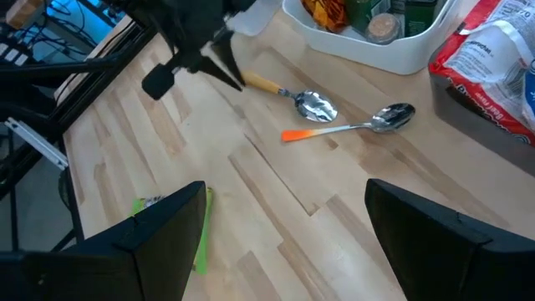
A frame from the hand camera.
### What vertical correction in the tool frame aligns the tool tip with the snack bag at pixel [335, 20]?
[1] 0.09 m down
[2] 0.09 m up
2

### What vertical correction in the tool frame aligns the tool tip with the white bin at pixel [402, 57]?
[1] 0.05 m down
[2] 0.05 m up
2

### How far should I advance the hand so its fingertips are level with the snack bag at pixel [335, 20]?
[1] 0.17 m
[2] 0.31 m
2

### Please say distance from gripper finger tip until the spoon at pixel [316, 109].
[1] 0.17 m
[2] 0.10 m
[3] 0.29 m
3

### Left or right: which way must the jaws travel to line up with the snack bag at pixel [335, 20]?
[1] left
[2] right
2

### What side-to-side motion aligns the claw with the white bin at pixel [402, 57]?
[1] 0.14 m right
[2] 0.14 m left
1

